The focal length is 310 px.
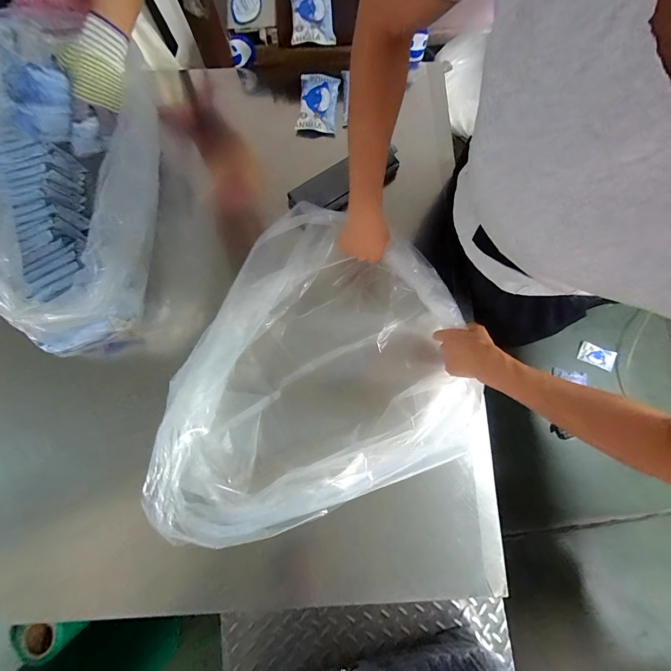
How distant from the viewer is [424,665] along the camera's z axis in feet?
2.150

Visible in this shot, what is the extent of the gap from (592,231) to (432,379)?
1.242ft

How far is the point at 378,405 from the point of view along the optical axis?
57.8 centimetres

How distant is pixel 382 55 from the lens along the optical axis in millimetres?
335

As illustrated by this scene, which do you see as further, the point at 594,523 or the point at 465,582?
the point at 594,523

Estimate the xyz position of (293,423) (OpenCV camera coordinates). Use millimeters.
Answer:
(-78, 163, 575)

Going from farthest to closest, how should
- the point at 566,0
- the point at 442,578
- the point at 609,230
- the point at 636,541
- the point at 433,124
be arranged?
the point at 636,541 > the point at 433,124 > the point at 442,578 > the point at 609,230 > the point at 566,0

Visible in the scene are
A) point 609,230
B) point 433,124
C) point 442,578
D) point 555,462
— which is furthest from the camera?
point 555,462

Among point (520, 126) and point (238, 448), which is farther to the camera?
point (238, 448)

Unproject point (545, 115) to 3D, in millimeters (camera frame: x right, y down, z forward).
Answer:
(129, -135, 190)

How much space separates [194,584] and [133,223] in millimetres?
641

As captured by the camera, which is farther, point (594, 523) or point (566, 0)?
point (594, 523)

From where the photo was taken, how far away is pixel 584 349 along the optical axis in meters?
1.375

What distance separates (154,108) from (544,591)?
199.0 cm

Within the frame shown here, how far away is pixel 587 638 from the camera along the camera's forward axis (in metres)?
1.223

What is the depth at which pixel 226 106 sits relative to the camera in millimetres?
787

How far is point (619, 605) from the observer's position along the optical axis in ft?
4.126

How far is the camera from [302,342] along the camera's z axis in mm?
591

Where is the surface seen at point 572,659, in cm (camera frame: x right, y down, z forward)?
(90.5, 123.8, 118.1)

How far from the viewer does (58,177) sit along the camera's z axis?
23.31 inches

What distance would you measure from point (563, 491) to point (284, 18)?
1.906 metres

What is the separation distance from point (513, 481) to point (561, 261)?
158.7 cm

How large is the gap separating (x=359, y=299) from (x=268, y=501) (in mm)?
385
